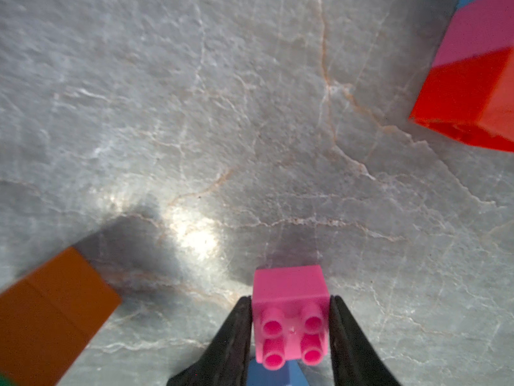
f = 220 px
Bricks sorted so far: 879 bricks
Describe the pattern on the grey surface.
Marble-like veins, pale and brownish

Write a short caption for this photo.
Gripper above colourful toy bricks

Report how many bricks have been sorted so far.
So far, 879 bricks have been sorted.

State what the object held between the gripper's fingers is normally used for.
It is normally joined to other bricks to build toy structures.

